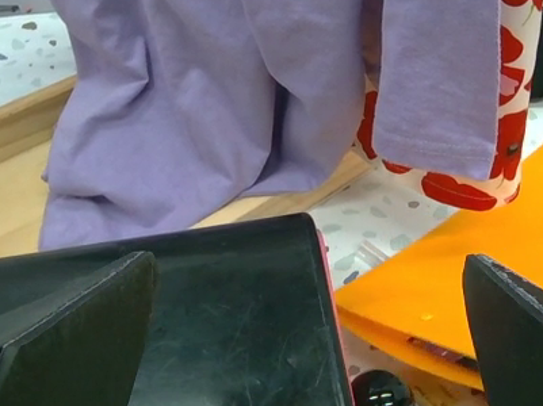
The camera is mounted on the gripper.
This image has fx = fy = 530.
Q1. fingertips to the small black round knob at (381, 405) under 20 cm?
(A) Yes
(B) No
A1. (A) Yes

